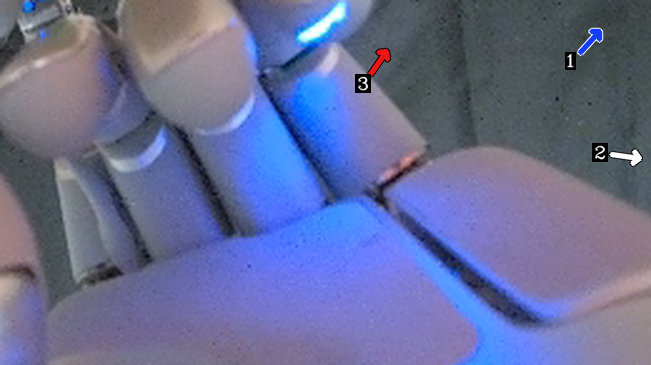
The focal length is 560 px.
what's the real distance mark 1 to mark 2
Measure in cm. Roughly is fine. 10
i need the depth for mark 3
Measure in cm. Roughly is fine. 51
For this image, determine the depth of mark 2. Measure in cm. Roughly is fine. 55
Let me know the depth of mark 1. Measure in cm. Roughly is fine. 52
